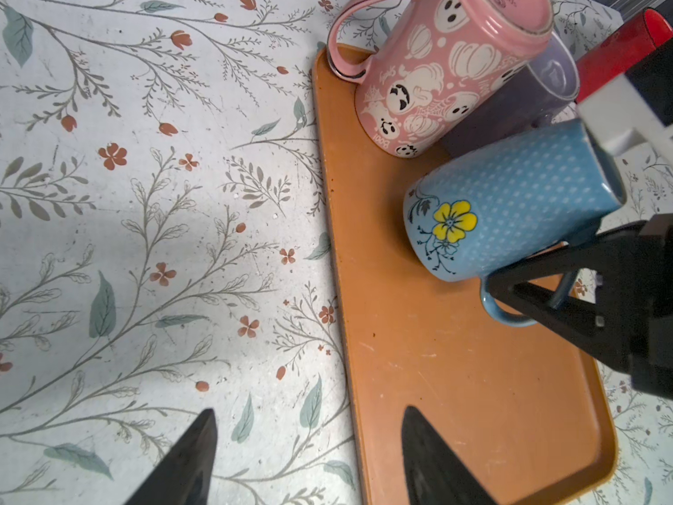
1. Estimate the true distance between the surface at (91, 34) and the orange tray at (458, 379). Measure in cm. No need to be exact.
36
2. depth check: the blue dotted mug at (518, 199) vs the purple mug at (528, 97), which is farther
purple mug
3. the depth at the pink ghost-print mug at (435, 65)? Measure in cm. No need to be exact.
20
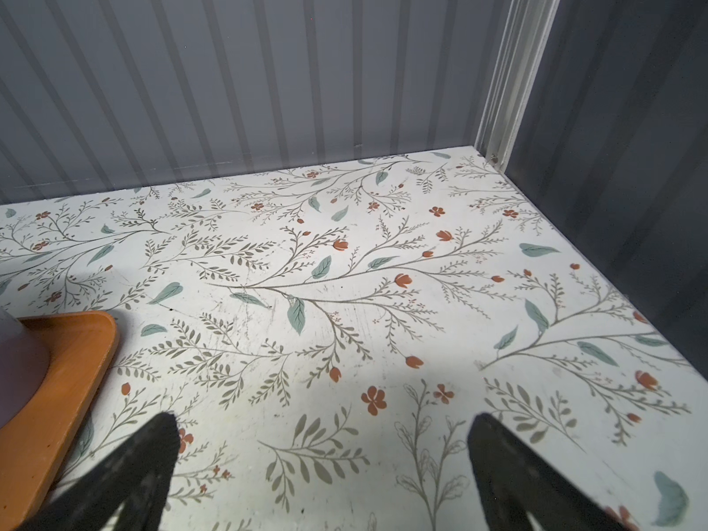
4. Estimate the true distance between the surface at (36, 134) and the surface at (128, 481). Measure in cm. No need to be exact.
54
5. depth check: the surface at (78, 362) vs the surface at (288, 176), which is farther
surface at (288, 176)
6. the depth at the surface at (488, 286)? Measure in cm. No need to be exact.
27
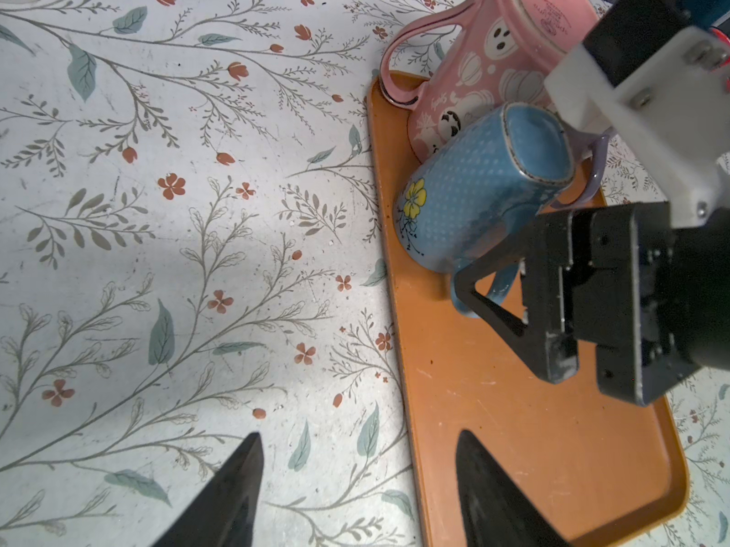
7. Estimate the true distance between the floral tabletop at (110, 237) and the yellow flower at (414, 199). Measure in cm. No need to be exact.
19
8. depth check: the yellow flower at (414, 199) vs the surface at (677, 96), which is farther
yellow flower at (414, 199)
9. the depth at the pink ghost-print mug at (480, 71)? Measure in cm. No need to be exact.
20
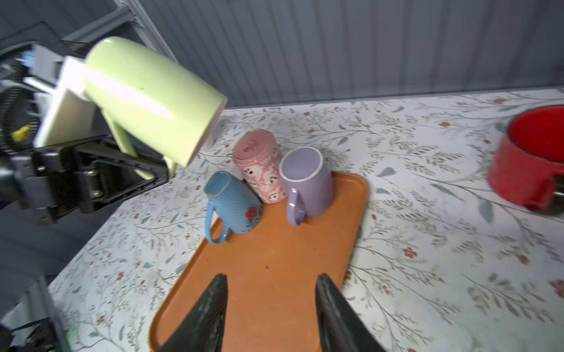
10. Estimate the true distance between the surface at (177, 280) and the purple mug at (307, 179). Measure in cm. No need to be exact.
30
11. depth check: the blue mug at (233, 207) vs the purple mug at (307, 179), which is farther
blue mug
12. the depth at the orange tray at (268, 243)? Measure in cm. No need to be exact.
35
